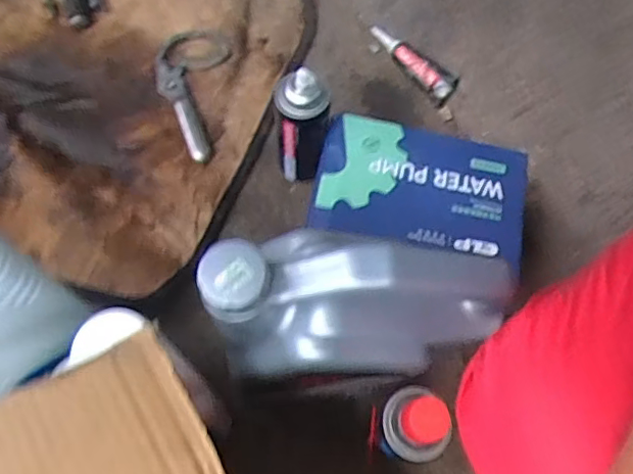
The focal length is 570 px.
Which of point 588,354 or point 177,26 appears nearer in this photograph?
point 588,354

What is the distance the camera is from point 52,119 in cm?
74.9

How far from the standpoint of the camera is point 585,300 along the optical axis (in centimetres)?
31.8

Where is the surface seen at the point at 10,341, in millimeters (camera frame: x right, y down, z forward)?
(-218, 75, 408)

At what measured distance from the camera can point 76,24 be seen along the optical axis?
815 millimetres

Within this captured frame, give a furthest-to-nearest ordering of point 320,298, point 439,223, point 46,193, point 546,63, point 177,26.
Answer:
point 177,26
point 546,63
point 46,193
point 439,223
point 320,298

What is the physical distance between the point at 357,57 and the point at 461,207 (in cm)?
32.5

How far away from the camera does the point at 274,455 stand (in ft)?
1.926

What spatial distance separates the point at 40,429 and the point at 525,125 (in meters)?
0.627

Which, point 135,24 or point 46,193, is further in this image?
point 135,24

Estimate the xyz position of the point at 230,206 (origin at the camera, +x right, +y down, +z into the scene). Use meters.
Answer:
(-0.106, -0.037, 0.701)

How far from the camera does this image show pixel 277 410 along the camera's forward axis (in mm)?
610

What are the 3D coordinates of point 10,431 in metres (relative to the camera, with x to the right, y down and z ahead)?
(-0.166, 0.105, 0.310)

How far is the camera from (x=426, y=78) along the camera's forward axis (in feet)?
2.504

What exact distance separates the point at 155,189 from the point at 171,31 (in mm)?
293

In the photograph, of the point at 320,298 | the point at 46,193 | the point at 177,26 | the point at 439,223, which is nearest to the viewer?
the point at 320,298

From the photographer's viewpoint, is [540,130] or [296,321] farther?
[540,130]

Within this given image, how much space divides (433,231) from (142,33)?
52.0 centimetres

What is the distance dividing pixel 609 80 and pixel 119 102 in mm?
637

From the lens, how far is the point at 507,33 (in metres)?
0.764

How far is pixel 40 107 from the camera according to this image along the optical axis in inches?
29.94

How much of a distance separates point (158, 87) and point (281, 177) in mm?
215

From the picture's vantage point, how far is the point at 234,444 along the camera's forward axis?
0.579 metres
